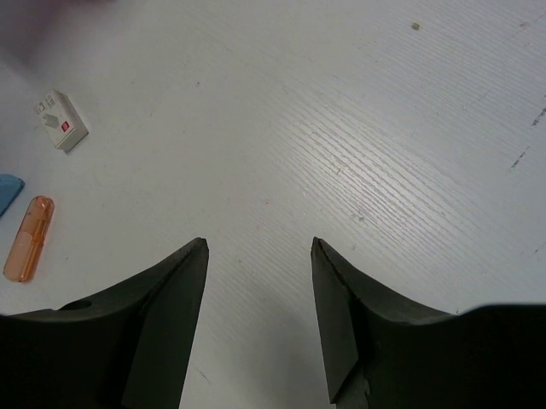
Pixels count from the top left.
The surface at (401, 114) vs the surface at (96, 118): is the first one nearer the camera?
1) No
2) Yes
2) Yes
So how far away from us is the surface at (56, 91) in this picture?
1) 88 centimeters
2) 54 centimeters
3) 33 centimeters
3) 33 centimeters
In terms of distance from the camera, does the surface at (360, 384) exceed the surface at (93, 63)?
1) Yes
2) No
2) No
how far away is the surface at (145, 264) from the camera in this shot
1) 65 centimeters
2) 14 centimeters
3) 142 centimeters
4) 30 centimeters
4) 30 centimeters
